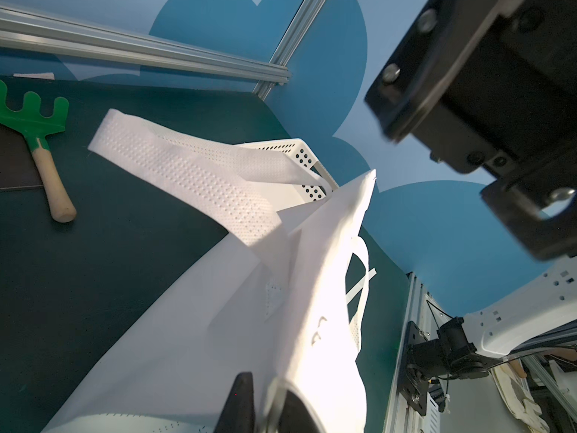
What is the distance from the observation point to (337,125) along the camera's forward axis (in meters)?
0.781

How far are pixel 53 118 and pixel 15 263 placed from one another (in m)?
0.174

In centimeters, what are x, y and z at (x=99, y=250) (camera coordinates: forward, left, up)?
(25.9, 21.0, -3.5)

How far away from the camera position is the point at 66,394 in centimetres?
18.9

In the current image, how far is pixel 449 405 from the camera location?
1.796ft

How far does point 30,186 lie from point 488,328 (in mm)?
661

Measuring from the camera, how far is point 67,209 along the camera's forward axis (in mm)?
243

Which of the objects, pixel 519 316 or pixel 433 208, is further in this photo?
pixel 433 208

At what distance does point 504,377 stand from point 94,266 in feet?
3.611

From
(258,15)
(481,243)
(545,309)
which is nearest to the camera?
(545,309)

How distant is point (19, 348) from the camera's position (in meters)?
0.184

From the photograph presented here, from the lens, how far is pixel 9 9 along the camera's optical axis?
0.271 metres

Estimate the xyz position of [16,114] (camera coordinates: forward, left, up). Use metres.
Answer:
(0.262, 0.306, 0.108)

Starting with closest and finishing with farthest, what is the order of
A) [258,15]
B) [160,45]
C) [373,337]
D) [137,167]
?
1. [137,167]
2. [160,45]
3. [373,337]
4. [258,15]

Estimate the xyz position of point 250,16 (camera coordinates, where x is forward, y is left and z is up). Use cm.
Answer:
(57.3, 8.9, 41.6)

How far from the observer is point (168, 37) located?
1.514 ft

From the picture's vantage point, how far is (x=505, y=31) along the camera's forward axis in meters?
0.111

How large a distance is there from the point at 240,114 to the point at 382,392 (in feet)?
2.016

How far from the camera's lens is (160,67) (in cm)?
46.5

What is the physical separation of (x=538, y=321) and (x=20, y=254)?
0.637 metres

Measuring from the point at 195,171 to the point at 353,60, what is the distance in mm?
738

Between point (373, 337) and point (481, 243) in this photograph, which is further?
point (481, 243)

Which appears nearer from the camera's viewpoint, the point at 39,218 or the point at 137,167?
the point at 137,167
